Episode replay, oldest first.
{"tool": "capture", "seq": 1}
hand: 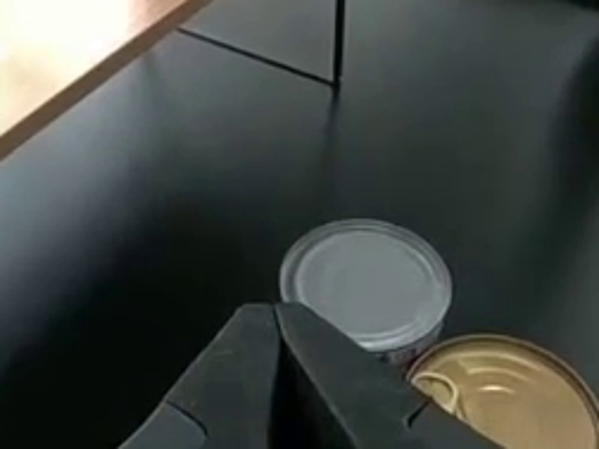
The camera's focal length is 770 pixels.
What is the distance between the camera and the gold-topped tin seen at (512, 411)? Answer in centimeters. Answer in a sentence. Judging by eye, the gold-topped tin seen at (512, 411) is 35.5cm from the camera.
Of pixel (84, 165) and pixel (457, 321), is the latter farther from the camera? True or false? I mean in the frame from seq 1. False
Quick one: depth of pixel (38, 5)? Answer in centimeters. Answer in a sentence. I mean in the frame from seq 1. The depth at pixel (38, 5) is 38.1cm.
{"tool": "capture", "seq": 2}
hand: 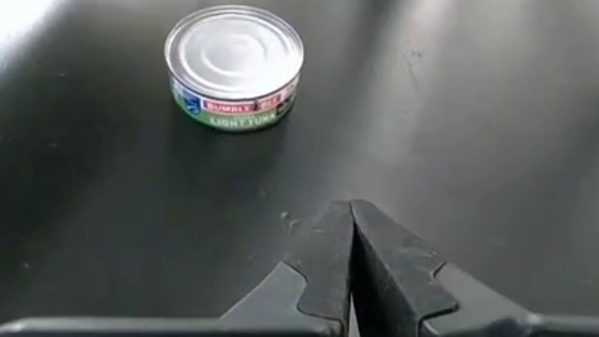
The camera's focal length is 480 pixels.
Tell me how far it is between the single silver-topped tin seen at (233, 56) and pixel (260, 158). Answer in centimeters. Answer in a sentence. Between the single silver-topped tin seen at (233, 56) and pixel (260, 158), the distance is 6.5cm.
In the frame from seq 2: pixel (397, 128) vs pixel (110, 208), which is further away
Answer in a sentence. Out of pixel (397, 128) and pixel (110, 208), the one further from the camera is pixel (397, 128).
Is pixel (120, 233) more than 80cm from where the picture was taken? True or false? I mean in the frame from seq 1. False
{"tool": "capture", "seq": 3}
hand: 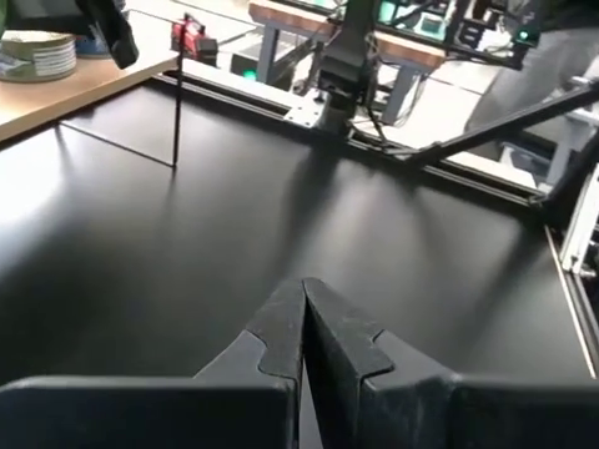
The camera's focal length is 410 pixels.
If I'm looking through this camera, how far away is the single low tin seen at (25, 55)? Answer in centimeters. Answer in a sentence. The camera sees the single low tin seen at (25, 55) at a depth of 30.4cm.
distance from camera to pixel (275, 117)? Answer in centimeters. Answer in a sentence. Pixel (275, 117) is at a depth of 70.1cm.
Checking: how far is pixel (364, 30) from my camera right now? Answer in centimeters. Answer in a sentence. The z-distance from the camera to pixel (364, 30) is 56.1cm.
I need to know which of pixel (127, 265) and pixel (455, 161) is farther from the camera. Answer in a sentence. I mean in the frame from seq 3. Of pixel (127, 265) and pixel (455, 161), the one farther from the camera is pixel (455, 161).
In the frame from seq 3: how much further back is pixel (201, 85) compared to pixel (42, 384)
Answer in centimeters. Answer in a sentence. The additional distance from the camera to pixel (201, 85), beyond pixel (42, 384), is 72.3cm.
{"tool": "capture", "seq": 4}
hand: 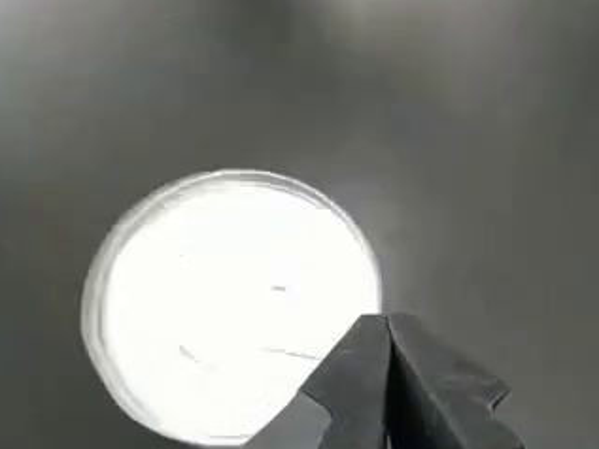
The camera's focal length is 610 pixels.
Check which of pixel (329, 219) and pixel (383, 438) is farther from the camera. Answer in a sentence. Out of pixel (329, 219) and pixel (383, 438), the one further from the camera is pixel (329, 219).
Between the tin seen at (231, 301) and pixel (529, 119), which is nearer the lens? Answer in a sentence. Weighing pixel (529, 119) against the tin seen at (231, 301) for camera distance, the nearer is the tin seen at (231, 301).
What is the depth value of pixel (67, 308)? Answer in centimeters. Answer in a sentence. Judging by eye, pixel (67, 308) is 21.2cm from the camera.
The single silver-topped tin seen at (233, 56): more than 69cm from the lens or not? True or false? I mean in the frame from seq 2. False
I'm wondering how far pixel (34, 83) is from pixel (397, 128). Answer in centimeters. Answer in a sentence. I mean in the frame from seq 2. From pixel (397, 128) to pixel (34, 83) it is 23.8cm.
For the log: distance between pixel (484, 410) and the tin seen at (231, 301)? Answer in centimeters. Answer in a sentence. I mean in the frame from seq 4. distance from pixel (484, 410) to the tin seen at (231, 301) is roughly 14.4cm
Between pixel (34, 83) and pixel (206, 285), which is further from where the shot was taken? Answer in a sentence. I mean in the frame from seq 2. From the camera's viewpoint, the farther of pixel (206, 285) and pixel (34, 83) is pixel (34, 83).
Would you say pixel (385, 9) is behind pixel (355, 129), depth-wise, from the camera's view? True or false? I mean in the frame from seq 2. True
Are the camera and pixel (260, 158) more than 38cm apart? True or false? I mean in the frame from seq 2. False
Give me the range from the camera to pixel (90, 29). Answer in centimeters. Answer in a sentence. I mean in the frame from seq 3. Looking through the camera, pixel (90, 29) is about 29.9cm away.
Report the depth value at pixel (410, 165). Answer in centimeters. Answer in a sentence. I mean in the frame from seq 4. Pixel (410, 165) lies at roughly 23.0cm from the camera.
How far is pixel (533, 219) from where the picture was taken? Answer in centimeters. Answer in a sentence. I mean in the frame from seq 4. Pixel (533, 219) appears at a camera distance of 21.8cm.
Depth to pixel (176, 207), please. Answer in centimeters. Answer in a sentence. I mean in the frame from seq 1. Pixel (176, 207) has a depth from the camera of 48.9cm.
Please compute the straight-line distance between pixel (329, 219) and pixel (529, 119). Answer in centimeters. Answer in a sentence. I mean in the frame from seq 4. The estimated distance from pixel (529, 119) to pixel (329, 219) is 9.0cm.
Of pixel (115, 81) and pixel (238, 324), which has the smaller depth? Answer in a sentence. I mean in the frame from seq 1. For pixel (115, 81) versus pixel (238, 324), closer to the camera is pixel (238, 324).
